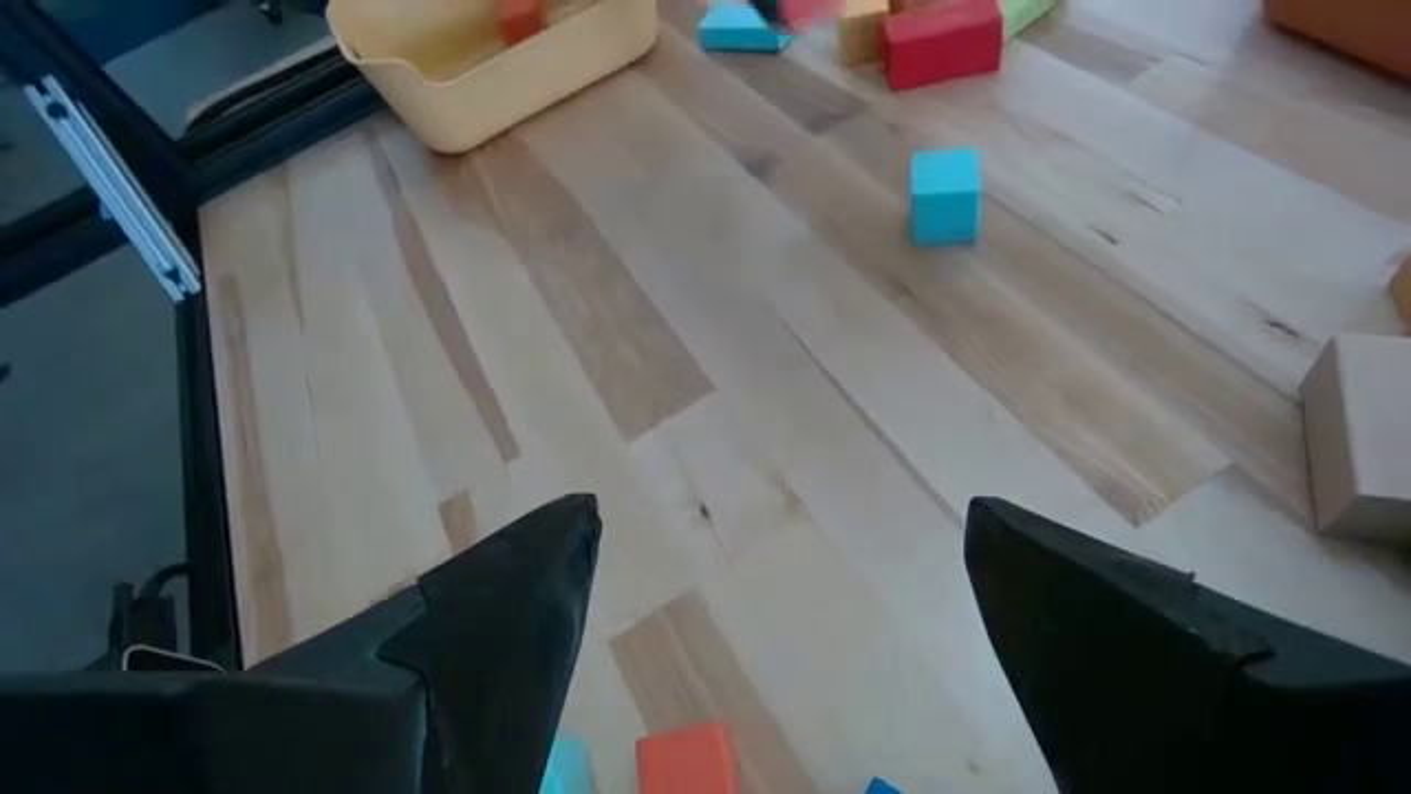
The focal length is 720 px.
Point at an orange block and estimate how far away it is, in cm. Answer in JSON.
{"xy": [684, 757], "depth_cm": 22.1}
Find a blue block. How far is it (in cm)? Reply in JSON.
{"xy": [949, 190], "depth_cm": 31.8}
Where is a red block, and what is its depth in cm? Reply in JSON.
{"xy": [942, 40], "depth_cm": 39.2}
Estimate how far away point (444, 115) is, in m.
0.459
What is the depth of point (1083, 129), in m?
0.360
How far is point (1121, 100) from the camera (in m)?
0.365
